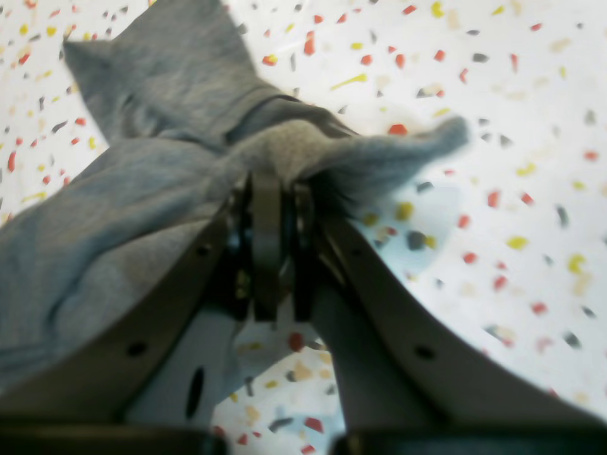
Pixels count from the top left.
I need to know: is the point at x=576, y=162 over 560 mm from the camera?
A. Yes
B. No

B

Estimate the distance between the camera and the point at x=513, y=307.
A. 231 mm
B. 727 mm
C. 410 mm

A

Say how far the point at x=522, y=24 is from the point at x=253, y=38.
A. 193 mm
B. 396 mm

A

